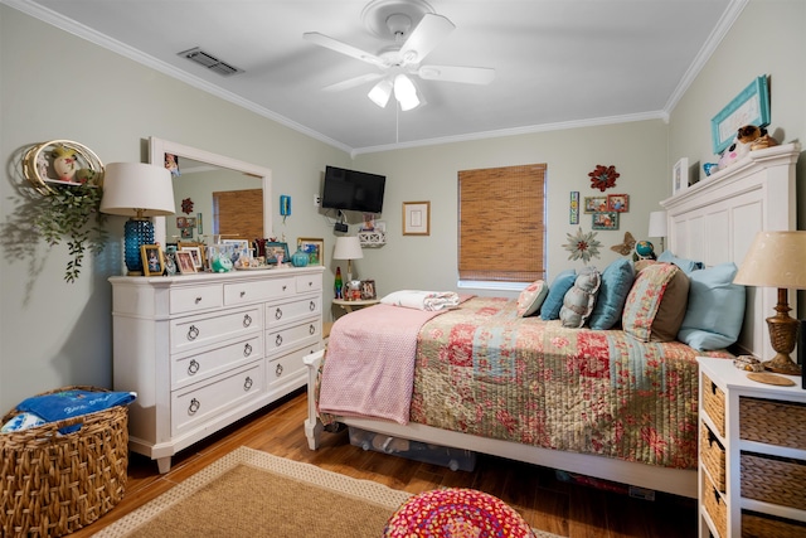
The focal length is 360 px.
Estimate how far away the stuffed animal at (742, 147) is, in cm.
165.6
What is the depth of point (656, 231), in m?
2.949
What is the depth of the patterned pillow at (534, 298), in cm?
237.1
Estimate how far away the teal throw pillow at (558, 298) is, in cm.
218.8
